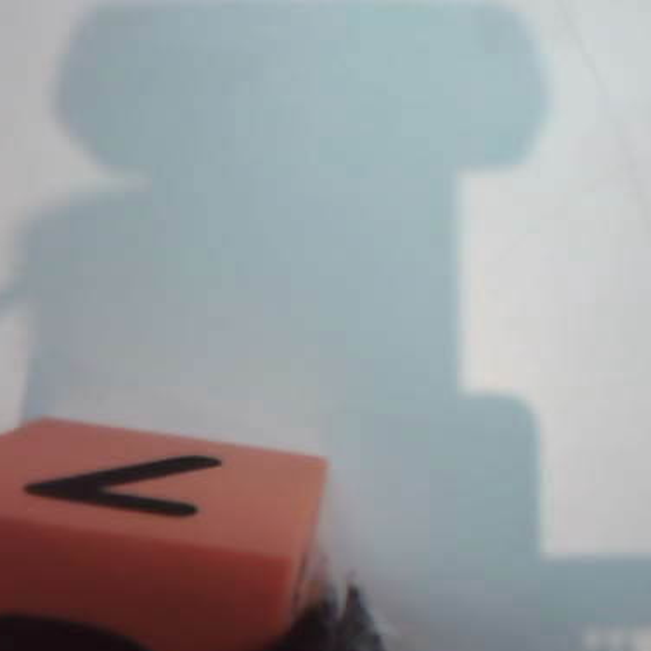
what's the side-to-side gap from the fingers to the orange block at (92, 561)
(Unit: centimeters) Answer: That's 2.8 cm left.
